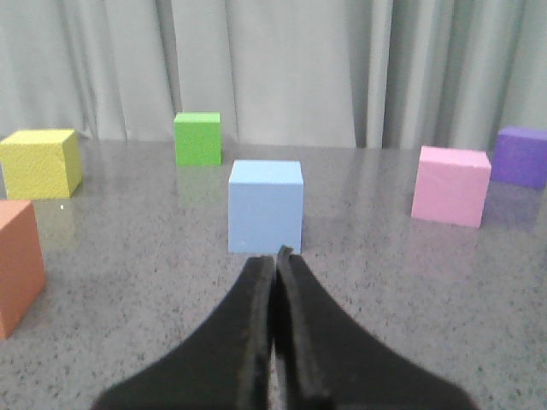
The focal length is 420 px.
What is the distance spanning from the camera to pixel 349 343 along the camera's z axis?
72mm

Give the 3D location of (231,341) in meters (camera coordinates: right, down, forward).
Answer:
(-0.007, 0.027, 0.072)

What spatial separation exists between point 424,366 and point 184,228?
0.235 m

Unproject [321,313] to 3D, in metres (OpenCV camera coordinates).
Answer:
(0.009, 0.026, 0.084)

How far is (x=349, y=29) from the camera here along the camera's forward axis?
0.641 m

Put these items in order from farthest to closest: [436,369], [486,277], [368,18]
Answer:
[368,18] > [486,277] > [436,369]

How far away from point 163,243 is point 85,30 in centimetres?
45.6

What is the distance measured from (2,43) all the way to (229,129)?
370 millimetres

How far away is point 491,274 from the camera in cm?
32.2

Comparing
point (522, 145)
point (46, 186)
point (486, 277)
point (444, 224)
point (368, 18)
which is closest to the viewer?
point (486, 277)

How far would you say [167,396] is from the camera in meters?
0.055

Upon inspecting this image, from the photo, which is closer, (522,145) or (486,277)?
(486,277)

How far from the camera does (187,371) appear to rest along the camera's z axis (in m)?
0.062

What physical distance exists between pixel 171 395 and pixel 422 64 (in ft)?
2.263

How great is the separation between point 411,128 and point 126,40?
473 millimetres

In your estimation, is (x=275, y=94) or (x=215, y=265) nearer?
(x=215, y=265)

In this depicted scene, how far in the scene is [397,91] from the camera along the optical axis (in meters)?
0.696

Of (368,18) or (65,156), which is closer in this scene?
(65,156)

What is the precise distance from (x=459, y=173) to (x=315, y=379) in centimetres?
37.1

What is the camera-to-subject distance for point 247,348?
0.070m

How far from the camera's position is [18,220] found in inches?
10.24

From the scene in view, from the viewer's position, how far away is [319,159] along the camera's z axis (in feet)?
2.034

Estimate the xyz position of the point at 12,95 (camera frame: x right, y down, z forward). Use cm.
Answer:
(-42.1, -14.6, 67.9)
